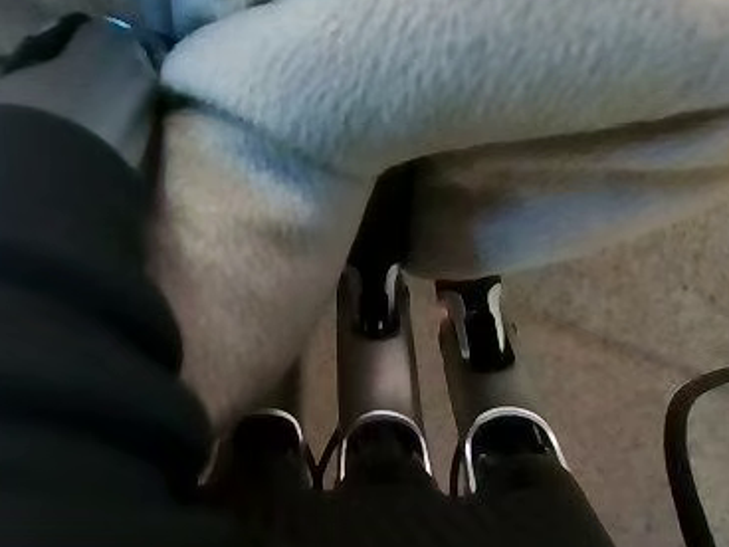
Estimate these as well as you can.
Is it more than 20 inches from the camera to the surface at x=642, y=258?

no

Not the pixel distance, the real one: how far is the surface at x=688, y=454 from the surface at x=553, y=310? [inches]

4.2

Tell me how far into the scene the surface at x=688, y=454 sits, measured from the camera. [inches]

15.6

Camera-to-surface at x=682, y=401 range? [inches]

15.1

i need the depth for the surface at x=553, y=310
[inches]

15.2

how far is the surface at x=682, y=401 from the surface at x=642, y=258 in real life
[inches]

3.3

